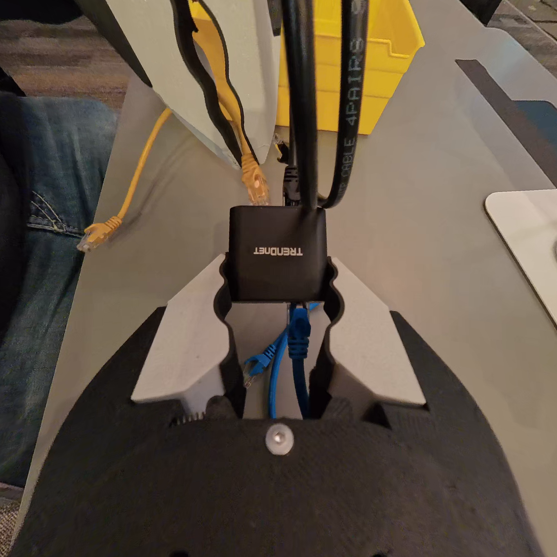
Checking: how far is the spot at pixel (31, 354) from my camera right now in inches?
About 8.2 inches.
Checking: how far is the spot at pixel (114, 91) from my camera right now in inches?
About 56.6 inches.
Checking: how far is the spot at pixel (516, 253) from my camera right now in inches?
About 10.3 inches.
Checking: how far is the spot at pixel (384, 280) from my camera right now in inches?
About 9.5 inches.
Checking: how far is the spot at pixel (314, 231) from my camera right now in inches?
About 4.7 inches.
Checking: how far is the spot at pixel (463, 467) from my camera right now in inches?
About 1.9 inches.
